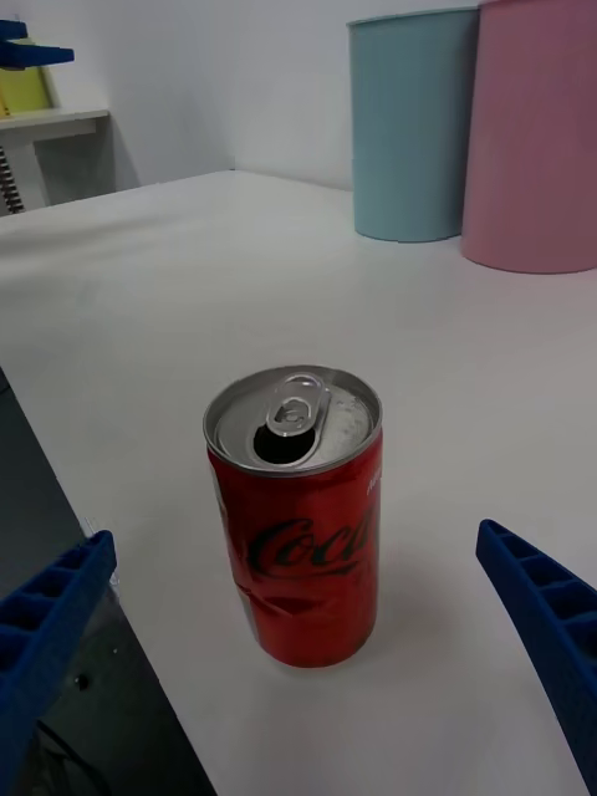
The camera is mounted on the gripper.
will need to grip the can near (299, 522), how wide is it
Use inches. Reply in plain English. From the image, the width of the can near (299, 522) is estimated at 1.9 inches.
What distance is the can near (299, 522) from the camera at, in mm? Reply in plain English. The range from the camera to the can near (299, 522) is 132 millimetres.
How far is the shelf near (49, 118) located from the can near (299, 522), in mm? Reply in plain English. The segment joining the shelf near (49, 118) and the can near (299, 522) has a length of 1788 millimetres.
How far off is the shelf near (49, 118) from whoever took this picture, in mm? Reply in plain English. In this image, the depth of the shelf near (49, 118) is roughly 1481 millimetres.
